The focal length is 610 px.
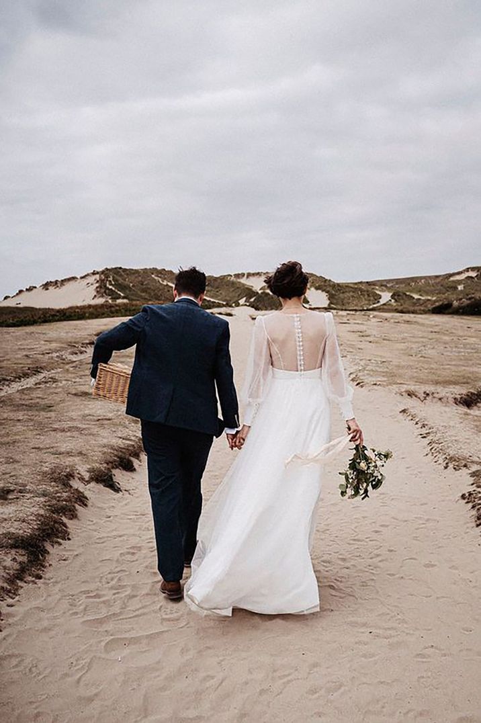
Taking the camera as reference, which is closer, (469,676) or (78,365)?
(469,676)

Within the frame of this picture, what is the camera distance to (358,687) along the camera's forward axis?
425 cm

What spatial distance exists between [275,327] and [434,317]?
43777 millimetres

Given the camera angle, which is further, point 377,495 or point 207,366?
point 377,495

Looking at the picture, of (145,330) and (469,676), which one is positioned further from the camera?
(145,330)

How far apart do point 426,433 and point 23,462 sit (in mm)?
7641

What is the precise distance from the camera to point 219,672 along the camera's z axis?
4.46 meters

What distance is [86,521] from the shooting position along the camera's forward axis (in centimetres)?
762

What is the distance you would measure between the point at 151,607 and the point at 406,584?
2.45 m

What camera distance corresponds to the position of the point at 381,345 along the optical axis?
28.2 metres

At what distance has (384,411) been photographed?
14.7m

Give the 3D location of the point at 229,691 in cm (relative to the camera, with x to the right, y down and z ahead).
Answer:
(-8, 230, 425)

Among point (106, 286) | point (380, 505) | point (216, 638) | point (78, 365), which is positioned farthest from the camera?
point (106, 286)

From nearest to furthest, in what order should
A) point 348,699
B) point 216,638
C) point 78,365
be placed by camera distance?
point 348,699, point 216,638, point 78,365

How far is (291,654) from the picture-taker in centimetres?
461

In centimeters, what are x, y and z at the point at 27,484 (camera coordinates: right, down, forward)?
(-281, 163, 807)

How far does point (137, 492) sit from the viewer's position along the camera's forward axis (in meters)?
9.05

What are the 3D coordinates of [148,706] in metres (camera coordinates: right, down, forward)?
(-0.62, 2.34, 4.15)

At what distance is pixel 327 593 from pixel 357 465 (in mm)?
1249

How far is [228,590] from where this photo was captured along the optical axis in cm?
488

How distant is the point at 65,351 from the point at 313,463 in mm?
19433

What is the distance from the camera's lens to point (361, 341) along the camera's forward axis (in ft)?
97.0

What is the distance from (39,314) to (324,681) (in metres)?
40.1
